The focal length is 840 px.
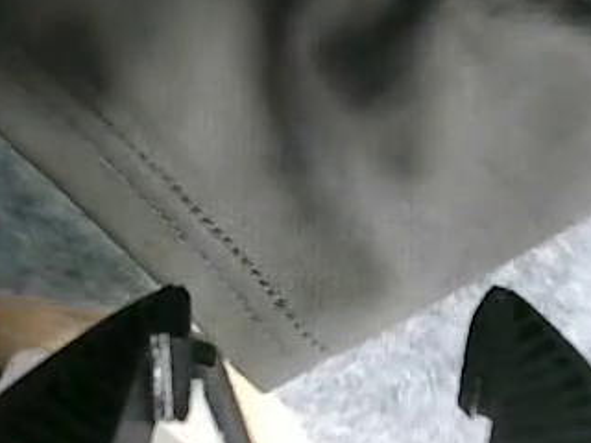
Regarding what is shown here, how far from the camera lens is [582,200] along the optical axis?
0.153m

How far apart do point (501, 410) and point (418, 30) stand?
68 millimetres

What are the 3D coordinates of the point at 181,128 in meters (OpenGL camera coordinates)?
(-0.021, 0.017, -0.151)

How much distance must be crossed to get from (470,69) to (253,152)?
41mm

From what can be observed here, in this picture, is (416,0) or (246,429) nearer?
(416,0)

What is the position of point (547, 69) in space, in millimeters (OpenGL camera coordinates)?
(43, 26, -143)

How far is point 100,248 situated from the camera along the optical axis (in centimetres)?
16.5

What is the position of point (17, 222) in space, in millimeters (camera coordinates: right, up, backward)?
(-54, 0, -162)

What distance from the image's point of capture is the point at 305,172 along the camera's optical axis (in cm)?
15.5

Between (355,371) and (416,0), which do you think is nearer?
(416,0)

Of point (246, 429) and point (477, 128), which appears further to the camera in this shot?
point (246, 429)

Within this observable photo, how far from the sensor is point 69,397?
0.101m

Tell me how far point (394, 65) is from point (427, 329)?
55mm

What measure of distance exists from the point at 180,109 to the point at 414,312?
6.1cm

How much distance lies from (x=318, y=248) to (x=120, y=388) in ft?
0.211

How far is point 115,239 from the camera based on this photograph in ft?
0.532

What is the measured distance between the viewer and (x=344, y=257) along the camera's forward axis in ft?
0.530

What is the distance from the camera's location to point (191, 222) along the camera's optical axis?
0.521ft

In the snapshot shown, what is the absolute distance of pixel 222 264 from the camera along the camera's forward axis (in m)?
0.163

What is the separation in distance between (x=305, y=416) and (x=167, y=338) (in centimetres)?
7.6

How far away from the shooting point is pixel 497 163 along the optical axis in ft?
0.495
